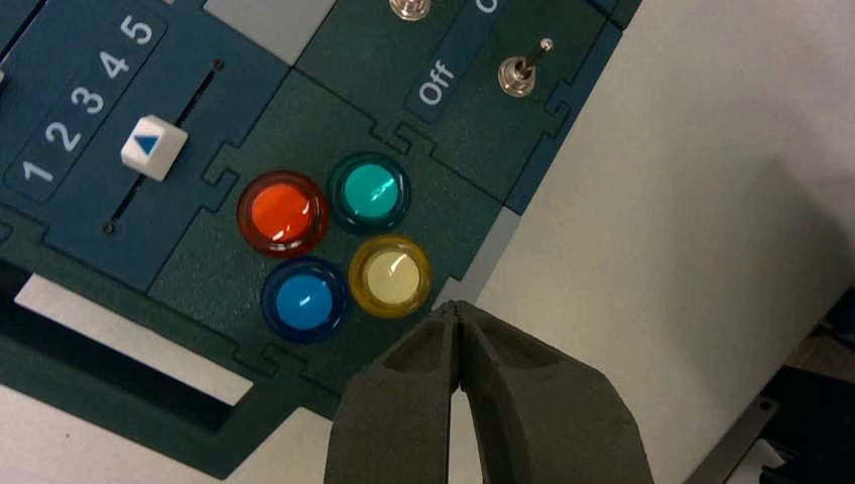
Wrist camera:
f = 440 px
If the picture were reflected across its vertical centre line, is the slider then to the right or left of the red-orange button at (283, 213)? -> right
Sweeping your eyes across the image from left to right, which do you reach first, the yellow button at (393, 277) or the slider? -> the slider
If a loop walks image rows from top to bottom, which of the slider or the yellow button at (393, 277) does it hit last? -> the yellow button
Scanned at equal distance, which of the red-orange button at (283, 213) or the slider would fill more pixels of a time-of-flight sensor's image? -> the red-orange button
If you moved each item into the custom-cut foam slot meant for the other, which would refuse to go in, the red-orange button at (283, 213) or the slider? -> the red-orange button
